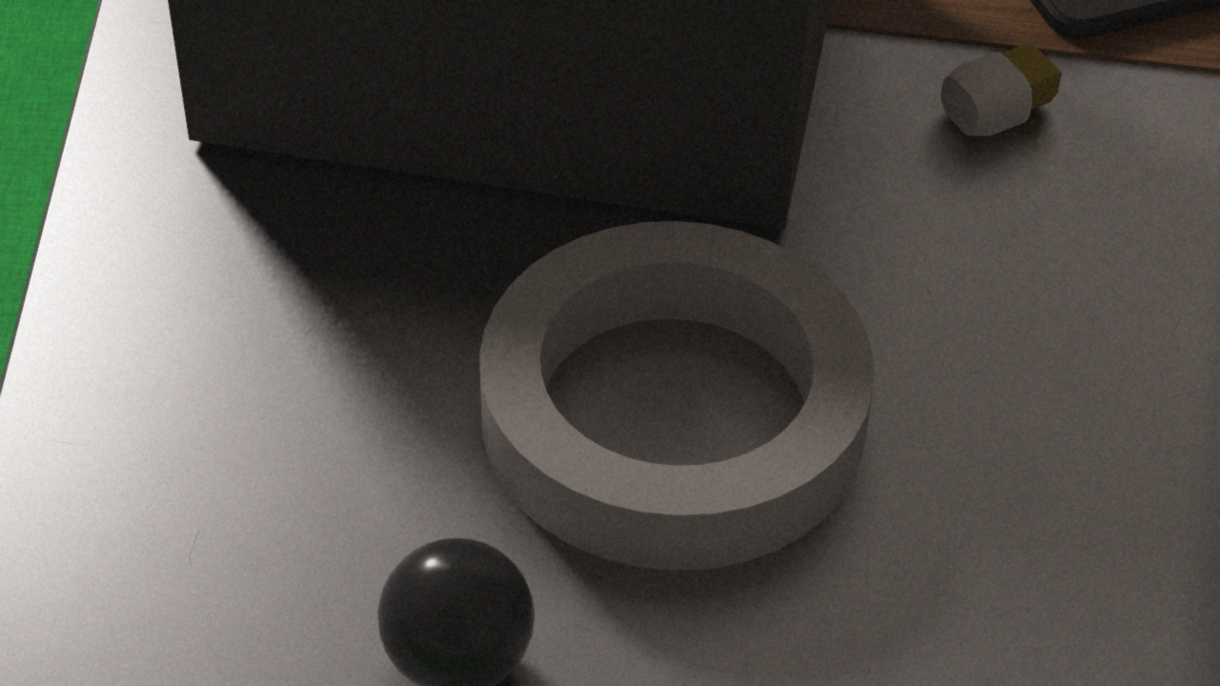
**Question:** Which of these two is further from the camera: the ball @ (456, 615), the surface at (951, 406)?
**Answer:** the surface at (951, 406)

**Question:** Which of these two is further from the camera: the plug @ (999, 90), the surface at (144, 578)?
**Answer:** the plug @ (999, 90)

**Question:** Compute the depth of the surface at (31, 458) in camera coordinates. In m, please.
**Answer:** 0.656 metres

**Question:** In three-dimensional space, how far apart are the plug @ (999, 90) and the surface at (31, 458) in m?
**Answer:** 0.316 metres

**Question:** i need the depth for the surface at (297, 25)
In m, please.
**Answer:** 0.697 metres

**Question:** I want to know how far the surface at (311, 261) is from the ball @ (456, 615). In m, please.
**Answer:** 0.168 metres

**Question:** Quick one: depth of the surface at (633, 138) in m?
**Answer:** 0.705 metres

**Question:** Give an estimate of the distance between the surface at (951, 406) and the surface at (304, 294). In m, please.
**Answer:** 0.193 metres

